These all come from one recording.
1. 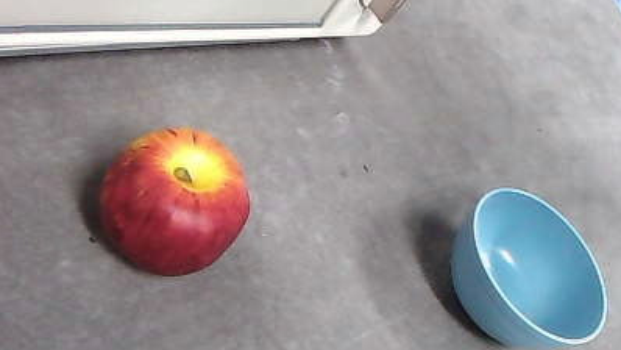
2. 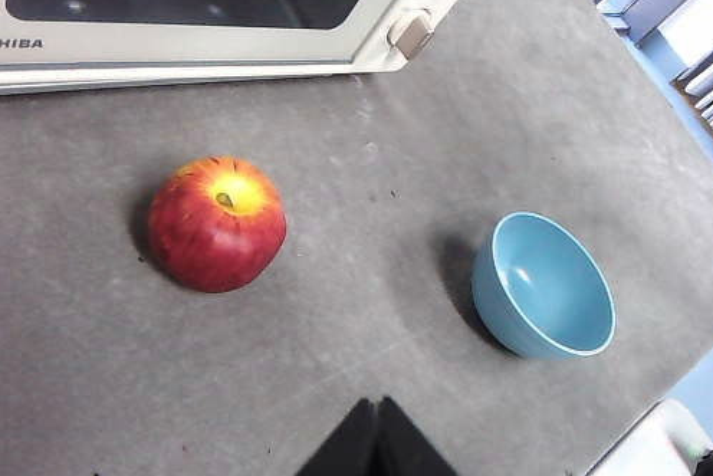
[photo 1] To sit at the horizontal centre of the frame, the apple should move right.
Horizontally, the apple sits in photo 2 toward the left.
